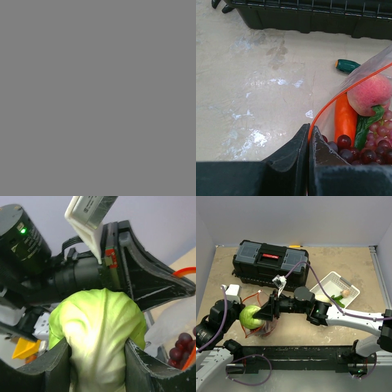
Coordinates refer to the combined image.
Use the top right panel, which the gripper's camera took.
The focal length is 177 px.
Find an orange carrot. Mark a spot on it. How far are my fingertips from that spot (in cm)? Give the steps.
Where the fingertips would meet: pixel (310, 128), depth ≈ 14.8 cm
Orange carrot: pixel (345, 119), depth ≈ 29.7 cm
Forward = object depth − fingertip depth = 29.7 − 14.8 = 14.9 cm
Right of the fingertips ≈ 5.1 cm
Down from the fingertips ≈ 1.0 cm
Distance = √(forward² + right² + down²) = √(14.9² + 5.1² + 1.0²) = 15.8 cm
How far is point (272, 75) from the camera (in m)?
0.38
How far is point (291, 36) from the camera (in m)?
0.40
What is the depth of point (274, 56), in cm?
38.7
